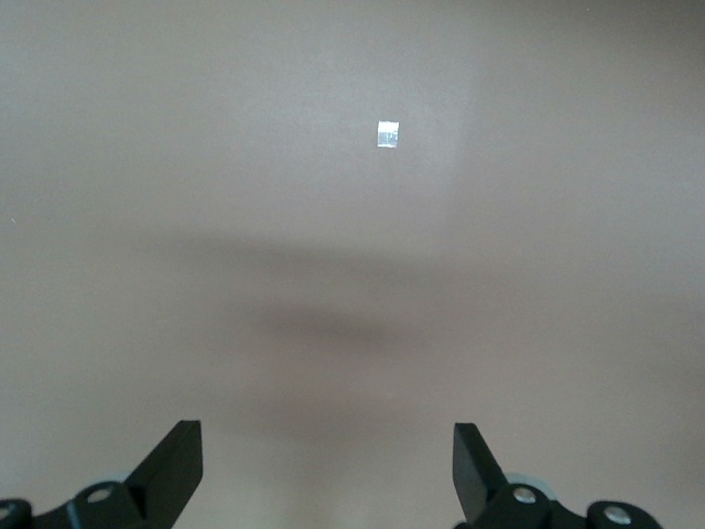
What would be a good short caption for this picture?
Black gripper facing a nearly bare surface
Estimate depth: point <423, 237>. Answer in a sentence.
Point <423, 237> sits 552 mm from the camera.
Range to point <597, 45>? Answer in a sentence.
The camera sees point <597, 45> at a depth of 500 mm.
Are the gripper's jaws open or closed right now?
Open, with a wide gap
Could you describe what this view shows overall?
A plain, greyish-beige surface fills most of the view, with soft shadows and faint reflections across it. A small, shiny, pale square sits in the upper middle. Two black gripper fingers with round metal fasteners reach in from the bottom corners.
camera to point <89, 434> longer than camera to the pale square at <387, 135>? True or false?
True.
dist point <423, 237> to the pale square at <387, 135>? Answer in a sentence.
The pale square at <387, 135> lies at a distance from point <423, 237> of about 136 mm.
